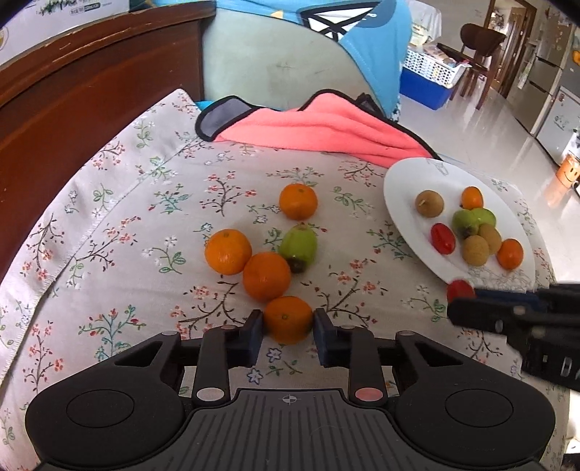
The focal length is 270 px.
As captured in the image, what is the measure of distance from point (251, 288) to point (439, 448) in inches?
5.58

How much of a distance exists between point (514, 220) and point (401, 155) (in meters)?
0.175

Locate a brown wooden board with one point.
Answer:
(71, 108)

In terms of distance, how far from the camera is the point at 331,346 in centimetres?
10.2

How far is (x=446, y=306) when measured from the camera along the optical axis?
0.188 m

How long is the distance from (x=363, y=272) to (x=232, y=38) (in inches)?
15.50

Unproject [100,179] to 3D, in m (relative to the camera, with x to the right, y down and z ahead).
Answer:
(-0.193, -0.073, 0.219)

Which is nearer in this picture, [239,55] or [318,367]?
[318,367]

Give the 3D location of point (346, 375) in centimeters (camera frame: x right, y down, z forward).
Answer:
(3.5, 7.9, 15.6)

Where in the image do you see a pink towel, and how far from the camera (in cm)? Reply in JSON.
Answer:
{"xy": [319, 129], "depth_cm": 29.7}

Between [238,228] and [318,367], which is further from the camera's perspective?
[238,228]

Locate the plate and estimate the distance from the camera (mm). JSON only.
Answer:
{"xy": [406, 180], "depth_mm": 269}

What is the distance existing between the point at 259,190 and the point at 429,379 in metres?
0.221

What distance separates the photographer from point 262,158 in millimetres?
288

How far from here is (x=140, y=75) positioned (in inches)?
9.47

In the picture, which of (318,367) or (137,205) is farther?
(137,205)

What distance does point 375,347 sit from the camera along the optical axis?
85 mm

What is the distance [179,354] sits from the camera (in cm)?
8.9

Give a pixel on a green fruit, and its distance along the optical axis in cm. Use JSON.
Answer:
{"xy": [299, 246], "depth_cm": 18.7}

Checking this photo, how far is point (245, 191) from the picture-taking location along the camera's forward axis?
247mm

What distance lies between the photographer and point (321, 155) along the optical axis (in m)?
0.303
